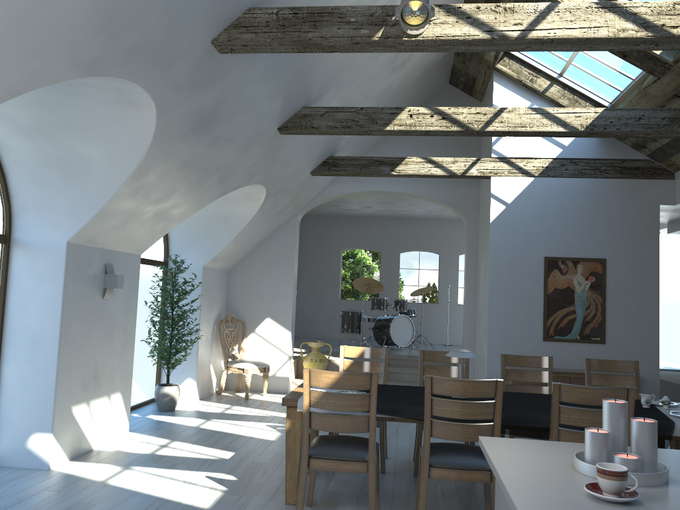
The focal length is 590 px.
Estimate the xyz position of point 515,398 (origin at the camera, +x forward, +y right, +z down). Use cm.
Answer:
(449, 134, 110)

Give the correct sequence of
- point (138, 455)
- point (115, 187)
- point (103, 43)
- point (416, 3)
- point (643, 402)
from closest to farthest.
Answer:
point (103, 43), point (416, 3), point (643, 402), point (115, 187), point (138, 455)

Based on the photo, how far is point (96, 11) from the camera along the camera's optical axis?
3.00 m

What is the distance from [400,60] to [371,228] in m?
7.61

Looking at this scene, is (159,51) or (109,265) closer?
(159,51)

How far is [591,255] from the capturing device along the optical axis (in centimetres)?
729

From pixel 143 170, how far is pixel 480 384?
120 inches

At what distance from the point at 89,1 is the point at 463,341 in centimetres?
708

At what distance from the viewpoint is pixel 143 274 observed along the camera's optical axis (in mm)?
7335

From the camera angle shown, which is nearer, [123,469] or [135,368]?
[123,469]

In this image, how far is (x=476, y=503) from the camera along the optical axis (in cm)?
431

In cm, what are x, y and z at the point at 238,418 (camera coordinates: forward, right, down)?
(693, -119, 192)

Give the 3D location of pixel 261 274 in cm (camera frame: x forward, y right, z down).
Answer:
(906, -120, 30)

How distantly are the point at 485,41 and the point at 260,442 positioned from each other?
4.19 meters

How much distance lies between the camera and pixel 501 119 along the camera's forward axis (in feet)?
18.4

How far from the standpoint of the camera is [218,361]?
8716mm

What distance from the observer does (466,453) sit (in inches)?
146

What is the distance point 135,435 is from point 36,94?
346 cm

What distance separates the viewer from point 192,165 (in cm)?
521

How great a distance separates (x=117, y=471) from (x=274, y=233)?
16.1 ft

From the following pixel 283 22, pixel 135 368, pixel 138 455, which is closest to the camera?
pixel 283 22

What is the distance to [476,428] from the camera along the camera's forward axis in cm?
352
